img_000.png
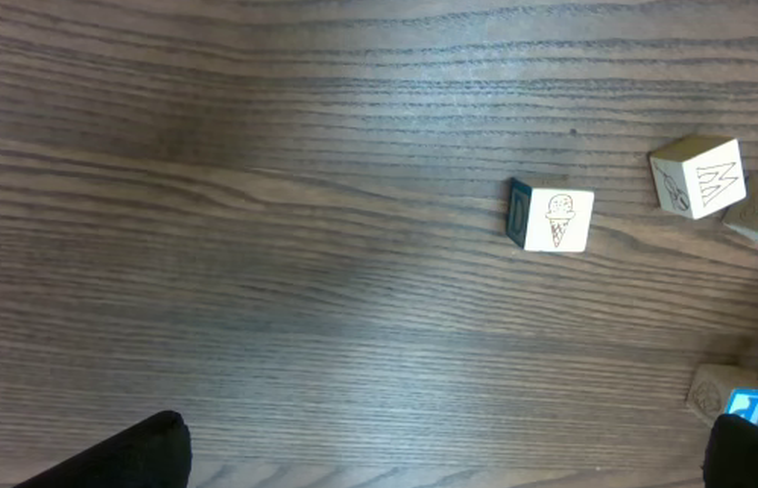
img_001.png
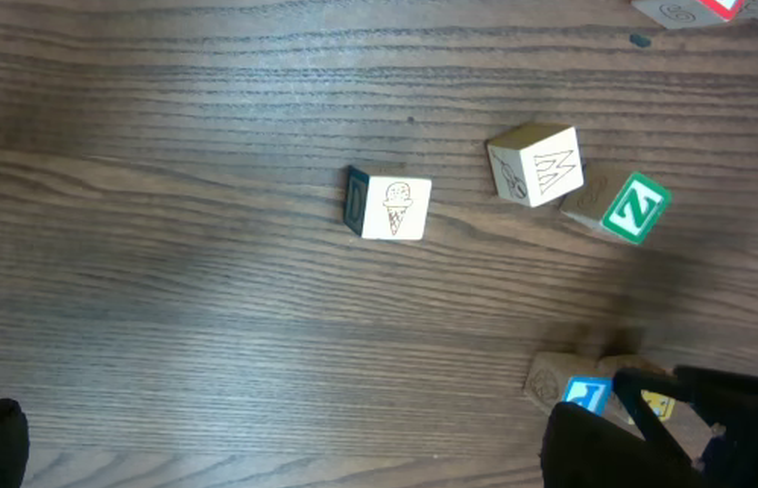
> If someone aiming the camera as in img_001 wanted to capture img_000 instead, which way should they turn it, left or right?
left
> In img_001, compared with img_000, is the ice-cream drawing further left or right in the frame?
left
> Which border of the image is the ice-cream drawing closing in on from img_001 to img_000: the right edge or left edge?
right edge
